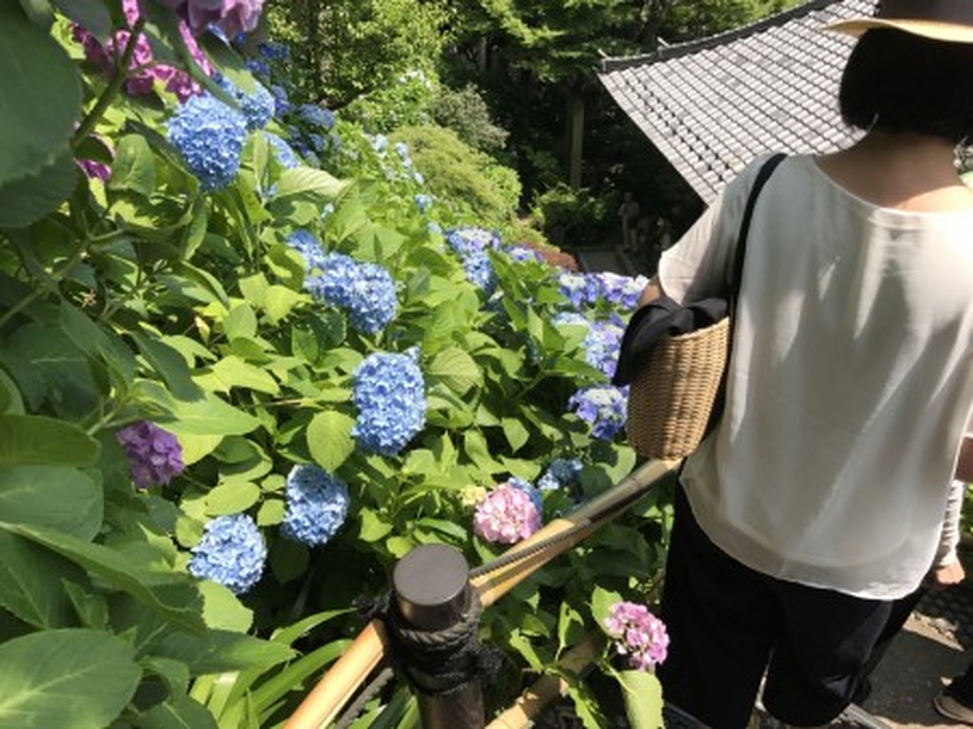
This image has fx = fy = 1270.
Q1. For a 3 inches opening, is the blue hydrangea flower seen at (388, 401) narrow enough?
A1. no

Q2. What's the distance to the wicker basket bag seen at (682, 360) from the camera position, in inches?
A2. roughly 75.9 inches

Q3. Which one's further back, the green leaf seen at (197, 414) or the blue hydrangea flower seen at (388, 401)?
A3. the blue hydrangea flower

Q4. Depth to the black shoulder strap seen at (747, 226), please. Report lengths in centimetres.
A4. roughly 187.9 centimetres

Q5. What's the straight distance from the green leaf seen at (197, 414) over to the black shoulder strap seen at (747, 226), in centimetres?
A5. roughly 84.2 centimetres

